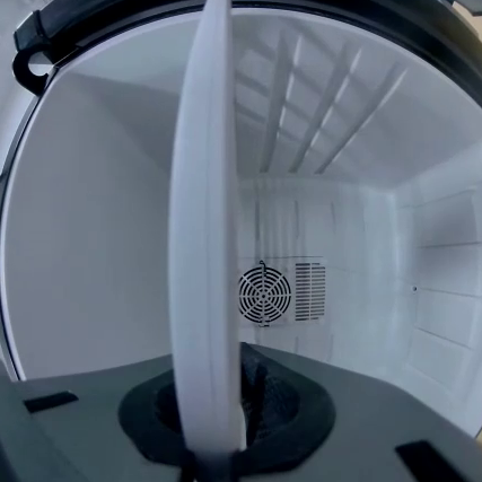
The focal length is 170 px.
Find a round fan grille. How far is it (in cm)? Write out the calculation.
Location: (266, 295)
Edge pixels: (242, 275), (282, 314)
Apparent size = √((282 − 242)² + (314 − 275)²) = 56 px
Physical size ≈ 8.3 cm
Distance = focal length × physical size / apparent size = 170 × 8.3 / 56 = 25.2 cm
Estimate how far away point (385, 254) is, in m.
0.233
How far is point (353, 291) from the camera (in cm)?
24.1
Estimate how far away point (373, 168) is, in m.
0.177
